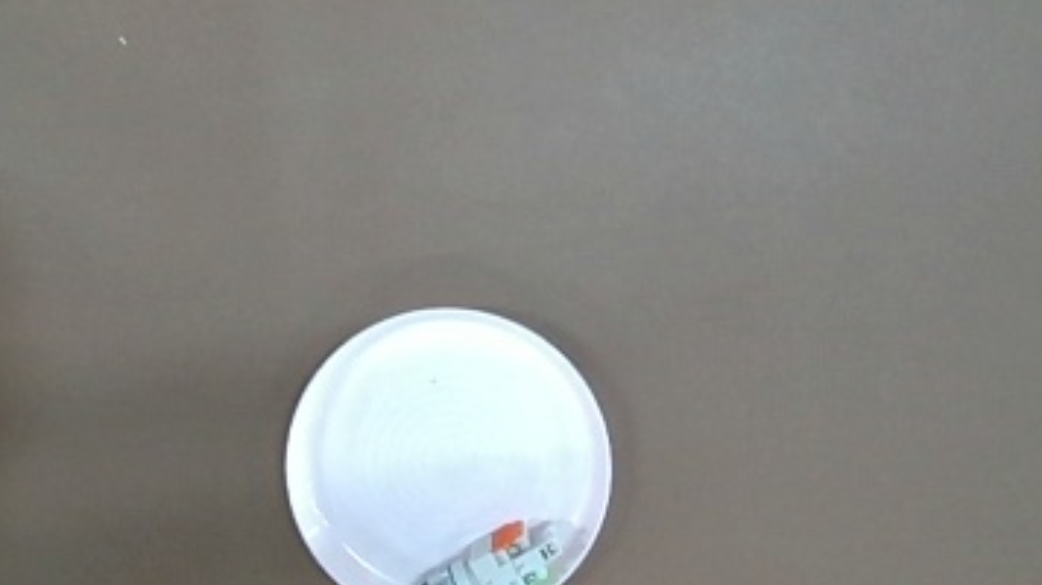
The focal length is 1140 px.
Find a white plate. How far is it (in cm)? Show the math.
Position in the image: (449, 425)
Endpoints: (288, 469), (610, 469)
Apparent span = 610 - 288 = 322 px
Real span ~ 18.3 cm
Distance = focal length * real span / apparent span = 1140 * 18.3 / 322 = 64.8 cm
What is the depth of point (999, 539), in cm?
65.1
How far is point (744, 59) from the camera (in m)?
0.627
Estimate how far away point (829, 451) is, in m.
0.649
